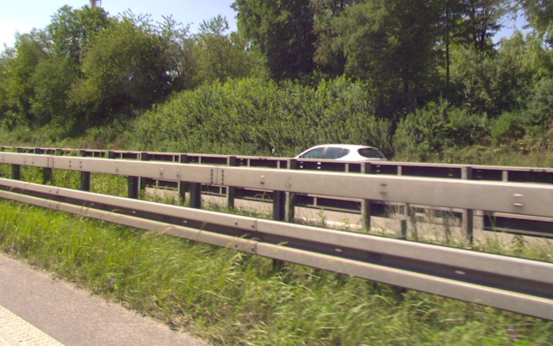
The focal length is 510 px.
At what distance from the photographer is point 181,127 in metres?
44.2

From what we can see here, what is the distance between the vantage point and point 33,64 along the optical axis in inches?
2857

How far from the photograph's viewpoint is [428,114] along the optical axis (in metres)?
27.9

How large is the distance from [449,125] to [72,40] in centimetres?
5310

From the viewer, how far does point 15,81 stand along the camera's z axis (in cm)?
7487

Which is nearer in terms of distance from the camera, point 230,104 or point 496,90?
point 496,90

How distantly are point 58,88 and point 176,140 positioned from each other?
26058 millimetres

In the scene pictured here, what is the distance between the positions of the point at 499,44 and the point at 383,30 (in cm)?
758

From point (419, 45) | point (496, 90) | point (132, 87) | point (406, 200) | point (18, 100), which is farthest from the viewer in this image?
point (18, 100)

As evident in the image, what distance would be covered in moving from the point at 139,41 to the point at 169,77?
5.09 meters

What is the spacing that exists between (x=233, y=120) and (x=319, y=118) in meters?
7.76

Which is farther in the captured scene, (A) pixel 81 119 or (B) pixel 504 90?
(A) pixel 81 119

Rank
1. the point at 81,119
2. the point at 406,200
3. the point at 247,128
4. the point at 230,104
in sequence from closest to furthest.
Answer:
the point at 406,200 → the point at 247,128 → the point at 230,104 → the point at 81,119

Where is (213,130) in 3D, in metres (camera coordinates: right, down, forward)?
(-5.01, -3.35, 41.71)

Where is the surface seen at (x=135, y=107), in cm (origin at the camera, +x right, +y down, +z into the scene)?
(-1735, -790, 6440)

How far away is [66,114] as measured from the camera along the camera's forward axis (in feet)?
219

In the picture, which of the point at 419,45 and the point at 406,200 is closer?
the point at 406,200

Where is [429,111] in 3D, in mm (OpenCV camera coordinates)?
(9125, -3526, 29945)

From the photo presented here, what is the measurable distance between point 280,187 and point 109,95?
4383cm

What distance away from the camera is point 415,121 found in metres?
29.3

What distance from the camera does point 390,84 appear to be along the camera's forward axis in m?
31.9

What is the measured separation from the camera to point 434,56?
3464cm

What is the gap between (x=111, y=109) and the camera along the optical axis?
2521 inches
